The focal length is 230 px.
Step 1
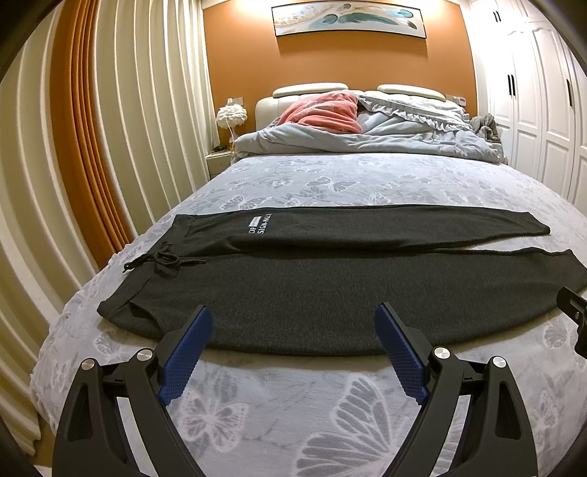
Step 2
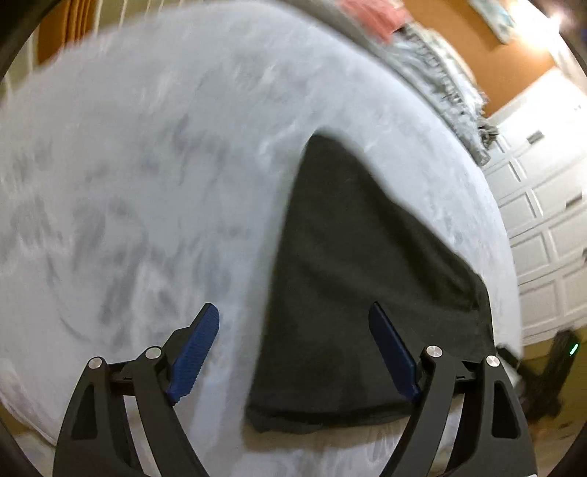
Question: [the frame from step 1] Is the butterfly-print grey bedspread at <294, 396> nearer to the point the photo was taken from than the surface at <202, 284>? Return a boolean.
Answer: True

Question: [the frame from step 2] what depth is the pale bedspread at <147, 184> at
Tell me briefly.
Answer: About 5.0 inches.

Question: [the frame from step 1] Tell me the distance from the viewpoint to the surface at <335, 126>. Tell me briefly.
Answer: The surface at <335, 126> sits about 41.7 inches away.

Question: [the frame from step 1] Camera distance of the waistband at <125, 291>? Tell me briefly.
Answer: The waistband at <125, 291> sits about 11.6 inches away.

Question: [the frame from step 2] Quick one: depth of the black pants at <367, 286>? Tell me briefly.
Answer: Maybe 7.1 inches.

